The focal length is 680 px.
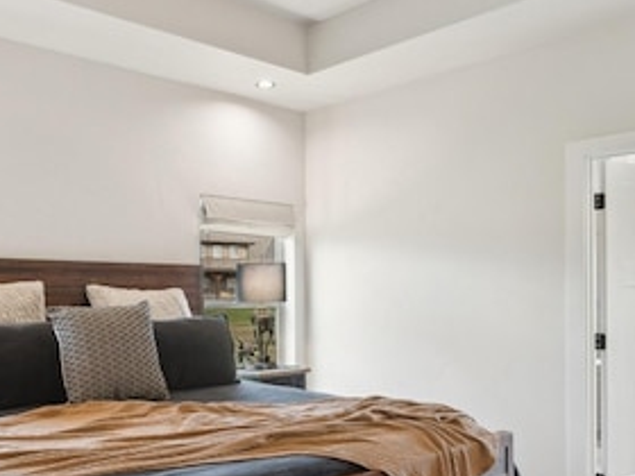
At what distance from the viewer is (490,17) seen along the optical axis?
366cm

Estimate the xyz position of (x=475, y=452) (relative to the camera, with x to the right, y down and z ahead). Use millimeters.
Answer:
(532, 745, 2385)

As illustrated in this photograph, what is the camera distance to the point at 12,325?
2.83 meters

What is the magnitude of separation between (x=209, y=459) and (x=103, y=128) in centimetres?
265

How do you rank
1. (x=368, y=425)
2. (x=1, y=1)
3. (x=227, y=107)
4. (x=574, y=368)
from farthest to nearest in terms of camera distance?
1. (x=227, y=107)
2. (x=574, y=368)
3. (x=1, y=1)
4. (x=368, y=425)

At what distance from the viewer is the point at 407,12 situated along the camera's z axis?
3.93 m

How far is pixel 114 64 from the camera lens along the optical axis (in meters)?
4.02

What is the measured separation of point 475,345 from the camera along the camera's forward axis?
4183 millimetres

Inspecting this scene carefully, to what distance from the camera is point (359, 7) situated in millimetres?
4159

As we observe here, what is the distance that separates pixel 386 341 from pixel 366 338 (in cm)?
17

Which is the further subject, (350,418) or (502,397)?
(502,397)

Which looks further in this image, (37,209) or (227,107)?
(227,107)

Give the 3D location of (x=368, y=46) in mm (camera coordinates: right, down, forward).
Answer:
(257, -1056, 4101)

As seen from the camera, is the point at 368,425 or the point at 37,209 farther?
the point at 37,209

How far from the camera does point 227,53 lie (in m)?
3.97

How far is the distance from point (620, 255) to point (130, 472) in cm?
306

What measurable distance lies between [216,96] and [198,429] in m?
2.94

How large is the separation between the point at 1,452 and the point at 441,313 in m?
3.08

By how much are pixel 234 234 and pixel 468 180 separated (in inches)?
61.7

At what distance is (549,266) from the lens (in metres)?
3.92

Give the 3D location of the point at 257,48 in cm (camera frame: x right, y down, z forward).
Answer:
(-37, -107, 411)

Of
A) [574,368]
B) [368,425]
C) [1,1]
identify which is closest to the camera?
[368,425]

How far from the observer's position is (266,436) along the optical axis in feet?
6.70
